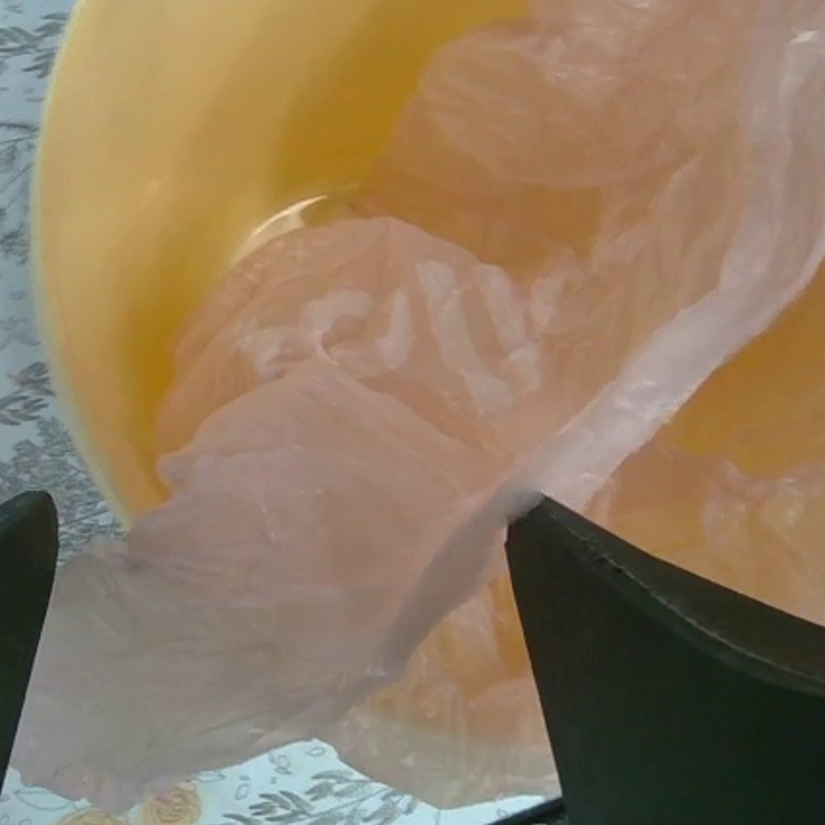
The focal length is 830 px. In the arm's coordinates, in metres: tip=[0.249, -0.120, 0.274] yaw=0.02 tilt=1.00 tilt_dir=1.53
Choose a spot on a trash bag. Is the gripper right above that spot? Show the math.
Trash bag: pixel (808, 184)
Going straight down, the gripper lands at: (278, 499)
Error right in the image: about 0.119 m
Error up in the image: about 0.071 m
Image right, in the arm's axes = (cos(yaw), sin(yaw)) = (cos(0.02), sin(0.02)) = (1.000, 0.020)
Image up, in the arm's axes = (-sin(yaw), cos(yaw)) = (-0.020, 1.000)
Move = error right * image right + error up * image up = 0.119 * (1.000, 0.020) + 0.071 * (-0.020, 1.000) = (0.118, 0.073) m
New position = tip + move = (0.249, -0.120) + (0.118, 0.073) = (0.367, -0.047) m
Distance to move = sqrt(0.118^2 + 0.073^2) = 0.139 m
Lined up (within 0.02 m)? 0.139 >= 0.02, so no
